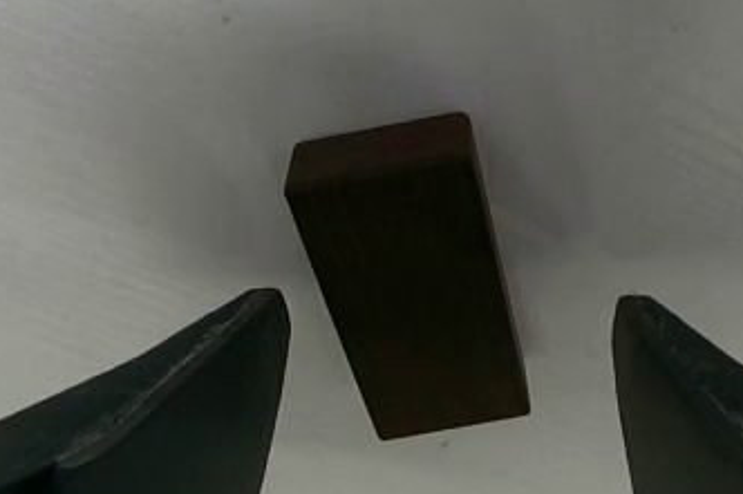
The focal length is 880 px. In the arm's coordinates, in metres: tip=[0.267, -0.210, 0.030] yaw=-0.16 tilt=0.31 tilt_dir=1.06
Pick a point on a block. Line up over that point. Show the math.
Block: at (406, 276)
Where the gripper would land: (448, 310)
Offset right in the picture ~ -0.007 m
Offset up in the picture ~ 0.009 m
Picture right, in the arm's axes = (cos(yaw), sin(yaw)) = (cos(-0.16), sin(-0.16)) = (0.987, -0.159)
Picture up, in the arm's axes = (-sin(yaw), cos(yaw)) = (0.159, 0.987)
Move = offset right * picture right + offset up * picture up = -0.007 * (0.987, -0.159) + 0.009 * (0.159, 0.987) = (-0.005, 0.010) m
Target = tip + move = (0.267, -0.210) + (-0.005, 0.010) = (0.262, -0.200) m
Distance to move = sqrt((-0.005)**2 + 0.010**2) = 0.011 m
Already lined up (within 0.02 m)? 0.011 < 0.02, so yes
